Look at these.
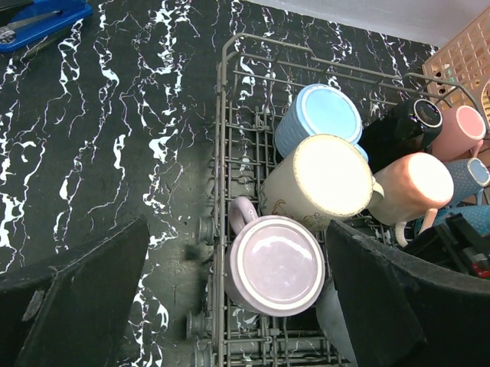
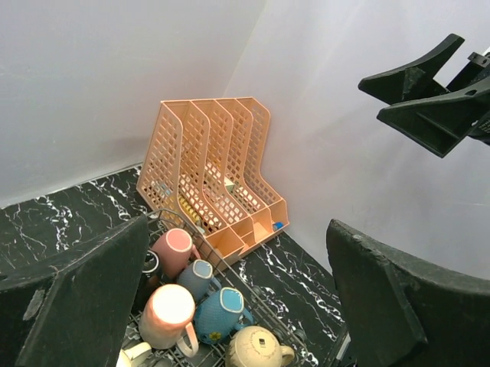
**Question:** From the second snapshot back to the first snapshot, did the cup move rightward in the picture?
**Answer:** Yes

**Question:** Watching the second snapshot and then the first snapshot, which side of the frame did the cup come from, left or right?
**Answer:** Left

